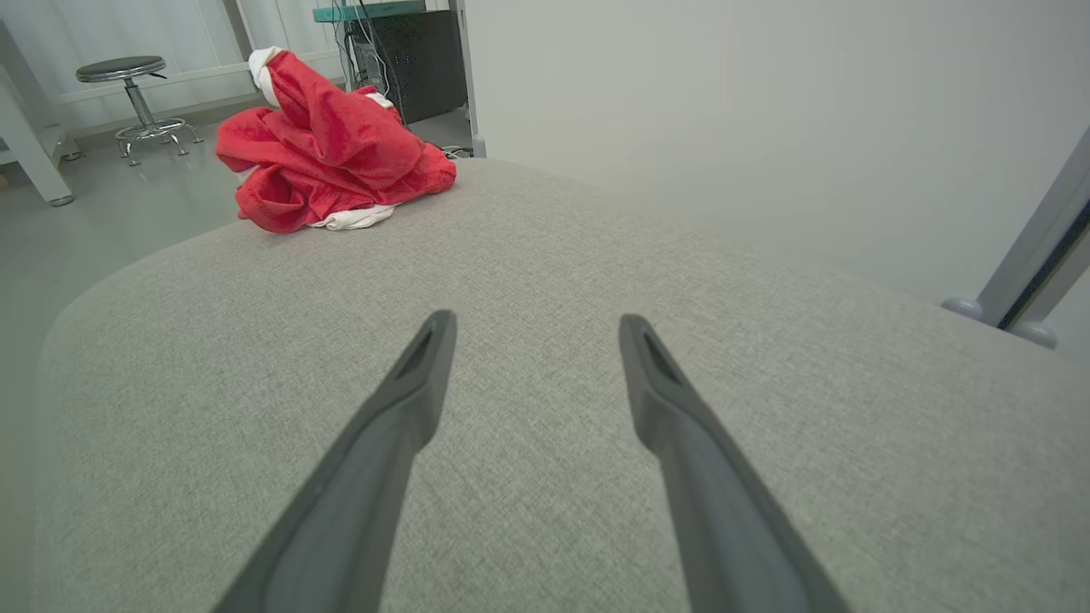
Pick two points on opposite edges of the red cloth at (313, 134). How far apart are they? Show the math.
True span ≈ 17.0 cm
Endpoints: (220, 159), (397, 112)
Apparent span = √((397 − 220)² + (159 − 112)²) = 183 px
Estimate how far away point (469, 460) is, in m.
0.18
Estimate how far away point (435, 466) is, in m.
0.18
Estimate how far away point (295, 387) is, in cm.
22.3
